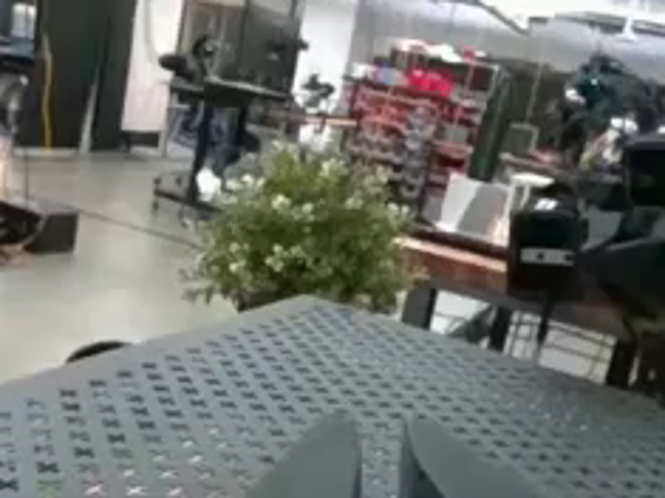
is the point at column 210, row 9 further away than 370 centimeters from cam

Yes

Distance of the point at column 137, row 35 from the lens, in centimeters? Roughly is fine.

535

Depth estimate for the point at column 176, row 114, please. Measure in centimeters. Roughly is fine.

545

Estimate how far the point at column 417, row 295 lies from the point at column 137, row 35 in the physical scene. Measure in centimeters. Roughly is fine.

388

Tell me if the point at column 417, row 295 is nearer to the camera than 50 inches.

No

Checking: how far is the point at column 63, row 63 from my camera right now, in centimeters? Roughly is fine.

513

